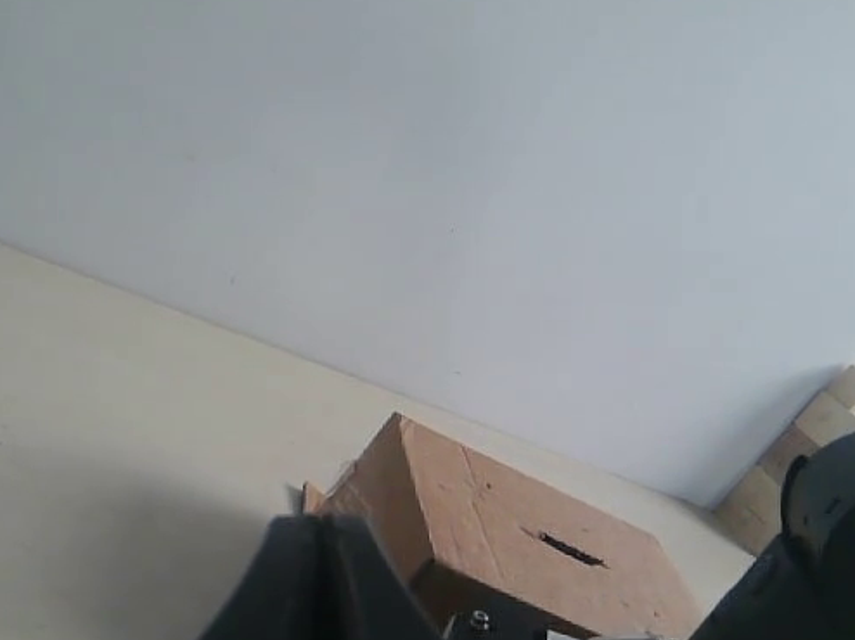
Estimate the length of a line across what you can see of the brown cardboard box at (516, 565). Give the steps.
True size ~ 18.5 cm
Edge pixels: (340, 481), (660, 634)
Apparent size = sqrt((660 - 340)**2 + (634 - 481)**2) = 355 px
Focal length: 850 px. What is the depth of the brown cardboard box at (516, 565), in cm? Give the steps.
Distance from the camera = focal length * true size / apparent size = 850 * 18.5 / 355 = 44.3 cm
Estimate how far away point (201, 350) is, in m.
0.688
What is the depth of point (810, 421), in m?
0.961
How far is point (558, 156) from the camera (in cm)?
72.8
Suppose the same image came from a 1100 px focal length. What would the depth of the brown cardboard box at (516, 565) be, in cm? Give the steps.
Distance from the camera = focal length * true size / apparent size = 1100 * 18.5 / 355 = 57.3 cm
